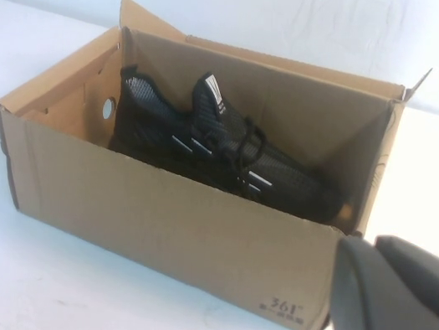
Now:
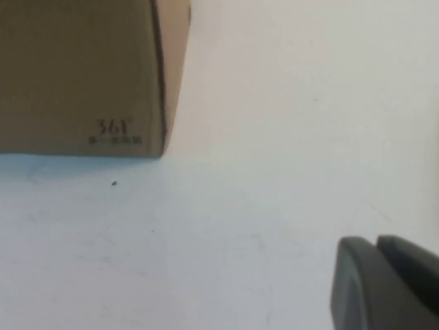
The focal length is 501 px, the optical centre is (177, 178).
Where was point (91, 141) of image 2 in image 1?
[261, 307]
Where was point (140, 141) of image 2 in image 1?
[301, 323]
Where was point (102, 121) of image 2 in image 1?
[276, 299]
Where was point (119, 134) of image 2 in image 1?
[287, 312]
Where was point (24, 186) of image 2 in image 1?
[200, 326]
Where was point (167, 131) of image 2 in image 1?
[328, 323]
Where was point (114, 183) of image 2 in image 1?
out of view
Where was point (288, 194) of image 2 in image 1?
out of view
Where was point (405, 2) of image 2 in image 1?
out of view
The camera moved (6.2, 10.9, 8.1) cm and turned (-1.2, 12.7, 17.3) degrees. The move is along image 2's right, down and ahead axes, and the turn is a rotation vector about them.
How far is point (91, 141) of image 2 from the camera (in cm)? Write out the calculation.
Same point in image 1: (261, 307)
Lens distortion: small
With the camera's turn undone = (261, 307) rotated by (1.2, -12.7, -17.3) degrees = (183, 280)
Parallax in y = 280 - 141 = 139 px
Pixels from centre = 280 - 178 = 102 px
Depth = (focal length · move down - pixels from centre · move ahead) / parallax = (501 · 10.9 - 102 · 8.1) / 139 = (5460.9 - 826.2) / 139 = 4634.7 / 139 = 33.3 cm
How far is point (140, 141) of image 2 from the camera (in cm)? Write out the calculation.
Same point in image 1: (301, 323)
Lens distortion: small
With the camera's turn undone = (301, 323) rotated by (1.2, -12.7, -17.3) degrees = (223, 281)
Parallax in y = 281 - 141 = 140 px
Pixels from centre = 281 - 178 = 103 px
Depth = (focal length · move down - pixels from centre · move ahead) / parallax = (501 · 10.9 - 103 · 8.1) / 140 = (5460.9 - 834.3) / 140 = 4626.6 / 140 = 33.0 cm
